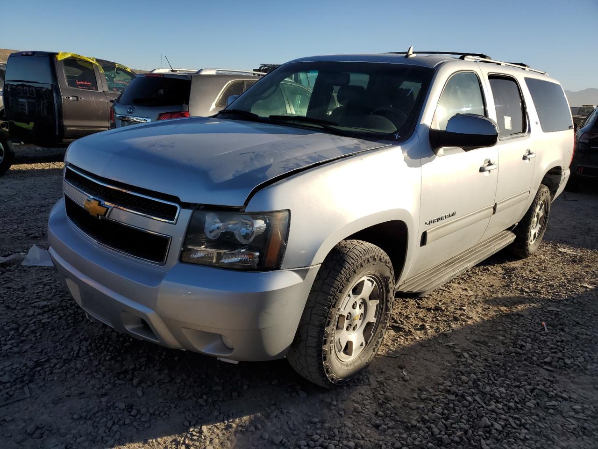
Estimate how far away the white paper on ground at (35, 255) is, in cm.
403.5
